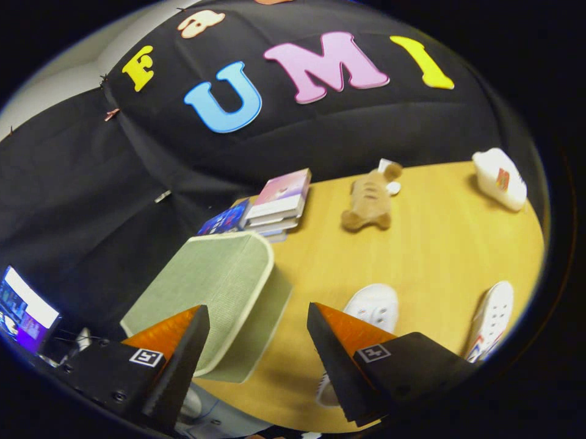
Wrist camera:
Comparing the white shoe near 373,308 and the brown plush toy near 369,201, the more distant object is the brown plush toy.
In this image, the depth of pixel 238,153 is roughly 83 cm.
Seen from the camera, pixel 285,166 lies at a depth of 82 cm.
The actual distance between pixel 252,168 and the white shoe near 373,308 is close to 80 cm.
